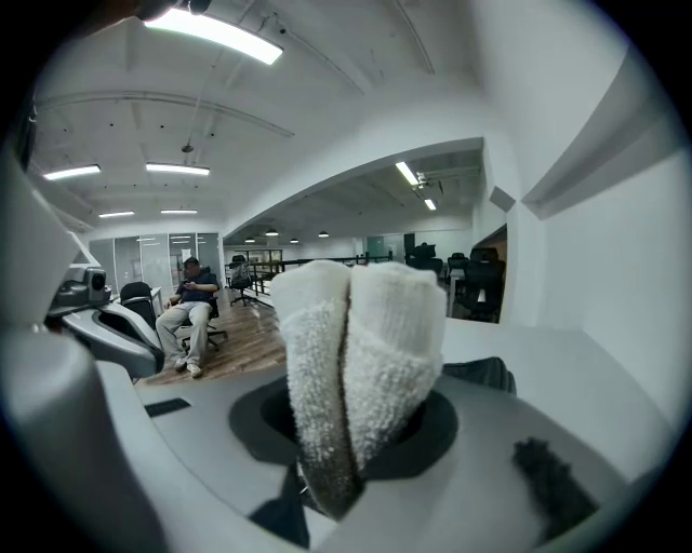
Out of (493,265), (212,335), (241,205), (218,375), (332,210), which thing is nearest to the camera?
(218,375)

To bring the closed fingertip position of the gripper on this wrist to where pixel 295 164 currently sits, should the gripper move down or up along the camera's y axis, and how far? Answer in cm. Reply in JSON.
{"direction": "up", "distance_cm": 203.2}

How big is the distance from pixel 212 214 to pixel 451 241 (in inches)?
342.09

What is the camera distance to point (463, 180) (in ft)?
10.95

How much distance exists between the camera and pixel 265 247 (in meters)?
5.59

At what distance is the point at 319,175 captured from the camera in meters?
2.10

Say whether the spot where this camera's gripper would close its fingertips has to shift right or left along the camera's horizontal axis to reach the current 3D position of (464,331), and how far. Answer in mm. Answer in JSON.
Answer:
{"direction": "right", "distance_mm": 455}

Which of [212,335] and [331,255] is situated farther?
[331,255]

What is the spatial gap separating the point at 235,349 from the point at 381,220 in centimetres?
532.5

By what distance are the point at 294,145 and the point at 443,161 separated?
3138mm

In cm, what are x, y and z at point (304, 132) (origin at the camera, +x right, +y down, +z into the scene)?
(-76.0, -251.8, 218.1)

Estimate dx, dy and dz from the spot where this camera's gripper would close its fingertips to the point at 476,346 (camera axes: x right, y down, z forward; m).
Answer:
(0.420, 0.167, 0.317)

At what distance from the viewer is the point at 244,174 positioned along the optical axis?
3627mm

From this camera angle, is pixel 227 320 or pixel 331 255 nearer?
pixel 227 320

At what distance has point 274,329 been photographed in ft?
7.63

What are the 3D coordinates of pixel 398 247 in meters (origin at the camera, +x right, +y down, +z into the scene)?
(1.648, -1.013, 5.191)

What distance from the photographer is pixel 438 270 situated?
1694 mm

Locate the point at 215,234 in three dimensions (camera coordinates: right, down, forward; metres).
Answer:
(-5.140, -1.689, 5.147)

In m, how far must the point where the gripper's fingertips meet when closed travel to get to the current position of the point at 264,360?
1.90

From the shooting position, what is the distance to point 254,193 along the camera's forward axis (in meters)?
3.46

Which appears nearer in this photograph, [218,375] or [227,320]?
[218,375]

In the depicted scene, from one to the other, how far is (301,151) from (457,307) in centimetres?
405.8

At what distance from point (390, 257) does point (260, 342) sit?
4552 mm

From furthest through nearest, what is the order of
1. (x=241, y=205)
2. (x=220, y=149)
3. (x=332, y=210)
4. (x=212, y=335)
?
(x=332, y=210) > (x=241, y=205) > (x=220, y=149) > (x=212, y=335)

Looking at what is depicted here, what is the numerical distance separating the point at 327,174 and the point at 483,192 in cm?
299.1

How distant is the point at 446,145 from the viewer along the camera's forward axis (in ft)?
3.81

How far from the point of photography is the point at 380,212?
5339 millimetres
